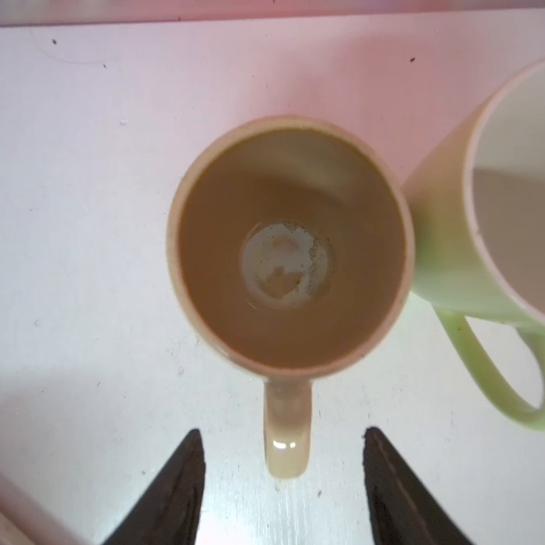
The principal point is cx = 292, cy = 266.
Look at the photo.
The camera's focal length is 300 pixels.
[request] What is the 3D position of the tan handle relative to the camera, given as x, y, z in inches with axes x right, y up, z forward?
[reply] 0.1, -2.3, 4.5
[request] Suppose the fingertips of the gripper sit at the origin. Along the camera axes, x right, y up, z forward, where is the tan mug, in inches?
[reply] 0.3, 2.6, 3.6
